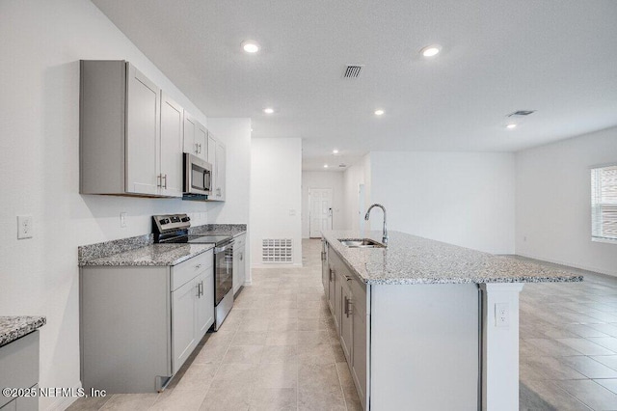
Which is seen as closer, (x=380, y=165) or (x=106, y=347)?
(x=106, y=347)

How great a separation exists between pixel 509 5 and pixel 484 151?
6040 millimetres

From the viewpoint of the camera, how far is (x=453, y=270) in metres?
1.44

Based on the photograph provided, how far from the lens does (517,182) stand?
278 inches

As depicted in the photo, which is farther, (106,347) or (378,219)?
(378,219)

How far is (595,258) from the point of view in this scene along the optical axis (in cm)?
512

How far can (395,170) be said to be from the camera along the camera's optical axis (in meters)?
7.12

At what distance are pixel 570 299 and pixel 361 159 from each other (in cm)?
555

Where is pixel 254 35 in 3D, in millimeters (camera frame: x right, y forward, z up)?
(-440, 2262, 1399)

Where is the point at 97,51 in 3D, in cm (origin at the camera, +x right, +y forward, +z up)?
(-152, 198, 111)

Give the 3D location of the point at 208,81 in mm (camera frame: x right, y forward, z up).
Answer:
(-1130, 3115, 1403)

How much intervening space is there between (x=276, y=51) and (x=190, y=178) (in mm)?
1440

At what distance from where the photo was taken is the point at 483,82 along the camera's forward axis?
312 centimetres

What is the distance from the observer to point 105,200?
205 cm

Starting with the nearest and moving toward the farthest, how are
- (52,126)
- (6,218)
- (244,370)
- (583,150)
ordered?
1. (6,218)
2. (52,126)
3. (244,370)
4. (583,150)

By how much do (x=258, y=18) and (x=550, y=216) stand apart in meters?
7.18

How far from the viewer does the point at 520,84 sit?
10.4ft

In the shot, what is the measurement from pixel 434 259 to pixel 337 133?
398 cm

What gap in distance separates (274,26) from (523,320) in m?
3.82

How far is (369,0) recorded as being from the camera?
1.88 metres

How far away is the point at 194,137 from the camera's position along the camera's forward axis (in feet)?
9.73

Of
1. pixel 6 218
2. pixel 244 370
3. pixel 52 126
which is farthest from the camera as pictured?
pixel 244 370

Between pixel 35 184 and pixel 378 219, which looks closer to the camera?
pixel 35 184
